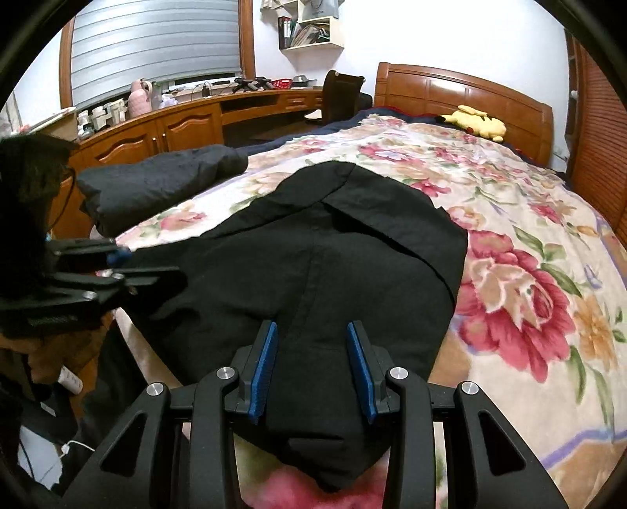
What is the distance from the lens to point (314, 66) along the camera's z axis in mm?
1417

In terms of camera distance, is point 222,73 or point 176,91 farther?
point 222,73

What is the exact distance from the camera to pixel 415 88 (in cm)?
110.4

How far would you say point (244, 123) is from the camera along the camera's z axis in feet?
3.72

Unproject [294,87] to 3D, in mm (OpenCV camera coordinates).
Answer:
(-139, -1397, 1477)

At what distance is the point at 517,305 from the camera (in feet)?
0.59

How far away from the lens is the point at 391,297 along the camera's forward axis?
15.3 cm

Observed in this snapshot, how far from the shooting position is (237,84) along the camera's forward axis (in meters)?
1.13

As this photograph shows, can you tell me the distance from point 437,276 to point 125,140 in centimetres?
108.8

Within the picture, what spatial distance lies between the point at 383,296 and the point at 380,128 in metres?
1.08

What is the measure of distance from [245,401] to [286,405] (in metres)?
0.04

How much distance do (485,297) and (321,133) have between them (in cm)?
85.2

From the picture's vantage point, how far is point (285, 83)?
1.29 meters

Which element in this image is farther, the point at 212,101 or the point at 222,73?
the point at 222,73

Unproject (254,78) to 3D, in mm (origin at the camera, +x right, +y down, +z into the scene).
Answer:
(-394, -1330, 1266)

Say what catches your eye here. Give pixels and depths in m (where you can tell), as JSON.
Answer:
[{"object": "wooden desk", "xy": [188, 121], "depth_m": 0.835}, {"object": "dark grey padded jacket", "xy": [157, 184]}, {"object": "coat", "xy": [353, 235]}]

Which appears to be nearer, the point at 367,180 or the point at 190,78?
the point at 367,180

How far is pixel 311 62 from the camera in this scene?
139.7cm
